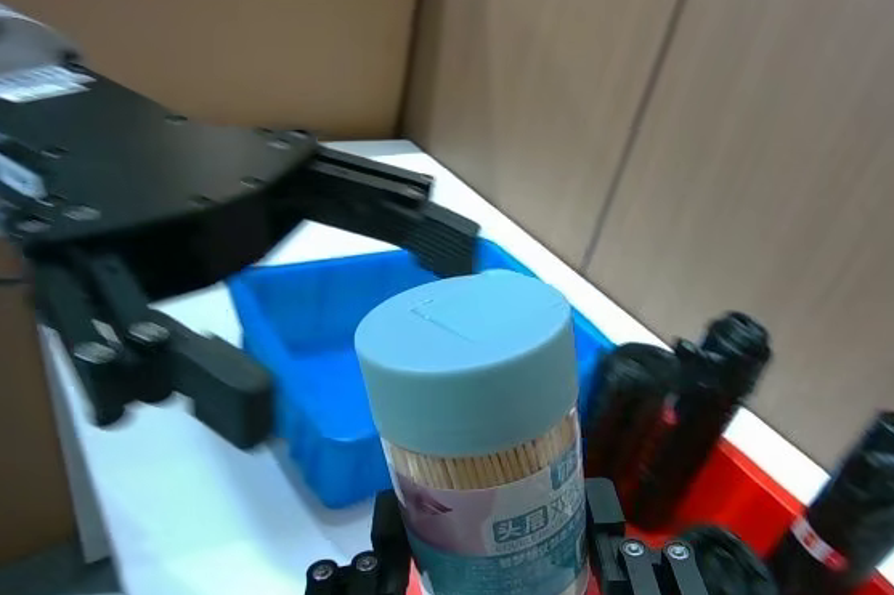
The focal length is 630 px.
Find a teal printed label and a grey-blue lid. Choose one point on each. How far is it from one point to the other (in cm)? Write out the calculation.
Teal printed label: pixel (496, 550), depth ≈ 13.4 cm
Grey-blue lid: pixel (469, 366), depth ≈ 11.6 cm
Offset in the image plane ≈ 4.1 cm
Depth offset = 13.4 - 11.6 = 1.8 cm
Total distance = √(offset in the image plane² + depth offset²) = √(4.1² + 1.8²) = 4.5 cm
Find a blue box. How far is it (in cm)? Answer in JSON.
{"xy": [300, 310], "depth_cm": 48.1}
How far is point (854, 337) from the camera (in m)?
0.492
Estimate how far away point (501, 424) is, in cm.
12.1
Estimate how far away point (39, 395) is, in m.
0.792
